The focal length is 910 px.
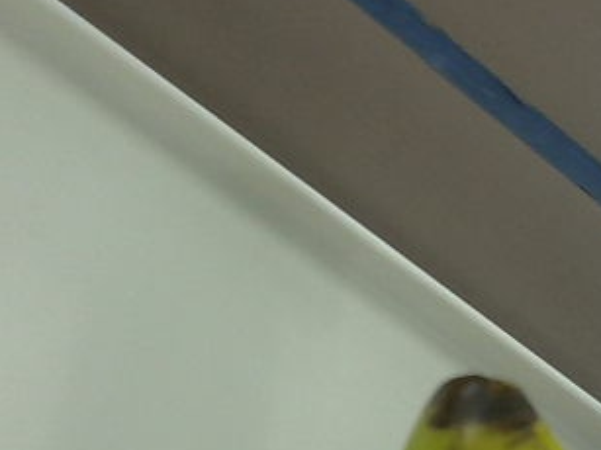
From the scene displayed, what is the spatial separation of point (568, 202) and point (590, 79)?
3.6 centimetres

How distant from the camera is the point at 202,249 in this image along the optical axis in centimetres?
22.6

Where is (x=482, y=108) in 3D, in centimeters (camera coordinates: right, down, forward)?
(4.9, -3.2, 24.5)

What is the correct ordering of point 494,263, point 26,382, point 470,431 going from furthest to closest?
1. point 494,263
2. point 26,382
3. point 470,431

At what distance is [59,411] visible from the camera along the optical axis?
8.58 inches

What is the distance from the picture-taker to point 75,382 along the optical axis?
0.718 feet

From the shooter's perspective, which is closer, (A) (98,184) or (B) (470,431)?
(B) (470,431)

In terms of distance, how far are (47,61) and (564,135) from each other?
0.14 metres

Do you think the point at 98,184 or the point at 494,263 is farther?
the point at 494,263

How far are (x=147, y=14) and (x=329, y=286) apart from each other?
8.0 cm

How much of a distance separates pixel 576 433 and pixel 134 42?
0.502 feet

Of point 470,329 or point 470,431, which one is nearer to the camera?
point 470,431

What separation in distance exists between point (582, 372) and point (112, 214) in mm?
132

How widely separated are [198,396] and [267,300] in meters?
0.03

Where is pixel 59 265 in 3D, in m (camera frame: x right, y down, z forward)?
(-0.055, 0.009, 0.220)

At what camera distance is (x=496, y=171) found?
9.65 inches

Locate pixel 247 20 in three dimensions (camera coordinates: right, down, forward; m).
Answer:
(-0.013, -0.051, 0.233)

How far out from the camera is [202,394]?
22.4 centimetres

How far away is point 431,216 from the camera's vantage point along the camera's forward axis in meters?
0.24

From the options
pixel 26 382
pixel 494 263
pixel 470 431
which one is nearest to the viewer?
pixel 470 431

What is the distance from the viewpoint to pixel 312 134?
23.5cm

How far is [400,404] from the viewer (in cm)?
23.3

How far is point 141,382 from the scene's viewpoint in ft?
0.73
